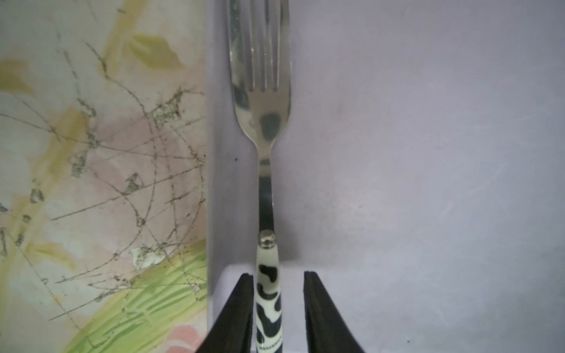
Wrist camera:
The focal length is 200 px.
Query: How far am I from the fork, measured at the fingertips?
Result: Estimated at 8.1 cm.
